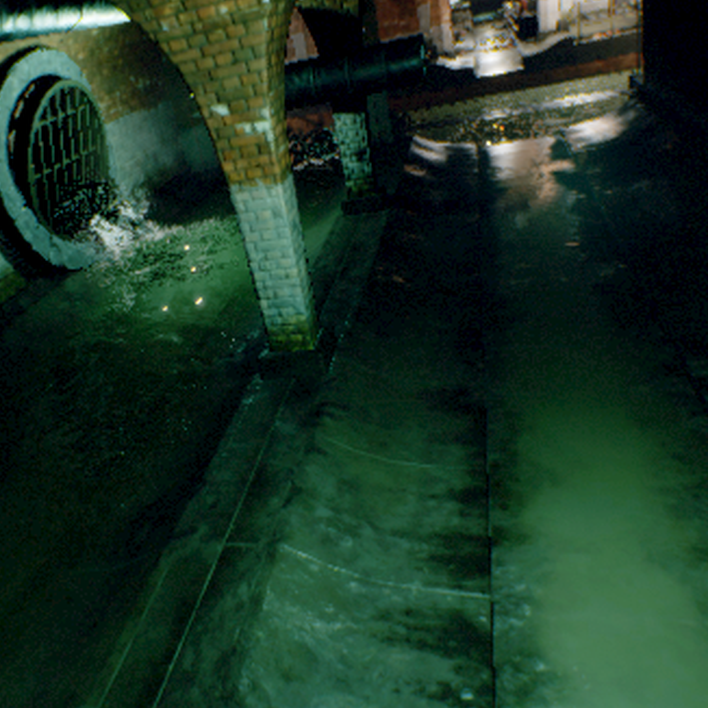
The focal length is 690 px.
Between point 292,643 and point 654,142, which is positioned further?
point 654,142

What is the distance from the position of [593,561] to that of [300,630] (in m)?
1.98

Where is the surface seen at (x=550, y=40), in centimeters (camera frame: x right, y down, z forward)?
(690, -1148, 2644)

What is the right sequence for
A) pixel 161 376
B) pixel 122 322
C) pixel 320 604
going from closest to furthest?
pixel 320 604
pixel 161 376
pixel 122 322

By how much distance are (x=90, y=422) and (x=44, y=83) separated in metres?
5.54

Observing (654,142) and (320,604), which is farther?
(654,142)

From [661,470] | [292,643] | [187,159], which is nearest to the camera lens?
[292,643]

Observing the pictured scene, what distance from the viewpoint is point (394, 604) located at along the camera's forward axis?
4421 millimetres

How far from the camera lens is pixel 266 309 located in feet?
20.8

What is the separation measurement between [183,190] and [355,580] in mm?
12285

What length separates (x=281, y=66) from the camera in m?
5.65

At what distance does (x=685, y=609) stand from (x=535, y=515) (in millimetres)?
1082

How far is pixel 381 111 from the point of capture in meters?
14.8

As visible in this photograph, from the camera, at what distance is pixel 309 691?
12.5 ft

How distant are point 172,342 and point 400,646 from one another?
5.72m

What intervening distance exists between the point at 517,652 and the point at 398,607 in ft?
2.31

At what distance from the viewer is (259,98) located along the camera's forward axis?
534 centimetres

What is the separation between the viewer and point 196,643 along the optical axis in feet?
12.9

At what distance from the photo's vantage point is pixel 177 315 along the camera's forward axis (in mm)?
9661

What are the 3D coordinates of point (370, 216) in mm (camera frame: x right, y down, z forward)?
(165, -2111, 10684)

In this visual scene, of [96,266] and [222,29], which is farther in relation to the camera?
[96,266]

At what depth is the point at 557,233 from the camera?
10082 millimetres

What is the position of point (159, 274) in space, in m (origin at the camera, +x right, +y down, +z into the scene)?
(-3.26, -1.31, 11.06)
